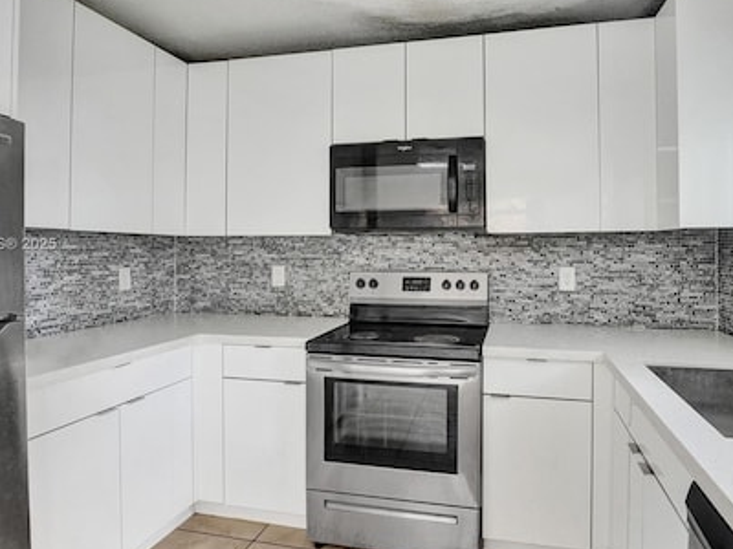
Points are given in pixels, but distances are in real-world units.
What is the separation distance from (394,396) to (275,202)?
1.15 metres

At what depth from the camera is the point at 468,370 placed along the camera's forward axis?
194 cm

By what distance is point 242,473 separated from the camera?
2.34 meters

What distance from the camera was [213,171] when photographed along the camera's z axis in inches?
103

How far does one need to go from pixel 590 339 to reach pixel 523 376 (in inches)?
14.9

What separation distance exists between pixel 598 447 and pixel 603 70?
1568 mm

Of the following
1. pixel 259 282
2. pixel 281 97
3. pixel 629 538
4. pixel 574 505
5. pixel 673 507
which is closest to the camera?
pixel 673 507

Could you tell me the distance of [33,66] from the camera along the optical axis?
6.02 feet

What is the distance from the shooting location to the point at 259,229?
8.41 ft

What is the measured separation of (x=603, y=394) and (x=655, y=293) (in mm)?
751

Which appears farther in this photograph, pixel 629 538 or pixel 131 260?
pixel 131 260

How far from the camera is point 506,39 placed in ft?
6.92

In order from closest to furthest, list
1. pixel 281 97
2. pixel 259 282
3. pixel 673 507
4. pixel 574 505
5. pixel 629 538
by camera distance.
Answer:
pixel 673 507 < pixel 629 538 < pixel 574 505 < pixel 281 97 < pixel 259 282

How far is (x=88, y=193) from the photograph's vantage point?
2114mm

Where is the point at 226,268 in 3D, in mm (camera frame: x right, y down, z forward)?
(-813, -49, 2990)

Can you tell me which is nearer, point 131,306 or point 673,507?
point 673,507

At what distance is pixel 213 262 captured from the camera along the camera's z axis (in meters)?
3.02

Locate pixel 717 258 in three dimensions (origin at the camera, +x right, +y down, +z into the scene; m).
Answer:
(1.66, -0.08, 2.18)

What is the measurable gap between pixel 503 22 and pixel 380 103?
0.71 metres

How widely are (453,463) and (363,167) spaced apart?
1354 millimetres

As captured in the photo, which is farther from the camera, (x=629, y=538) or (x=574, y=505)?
(x=574, y=505)

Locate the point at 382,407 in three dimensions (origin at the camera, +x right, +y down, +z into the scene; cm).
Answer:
(7, 54, 207)

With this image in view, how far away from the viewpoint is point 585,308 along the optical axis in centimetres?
236
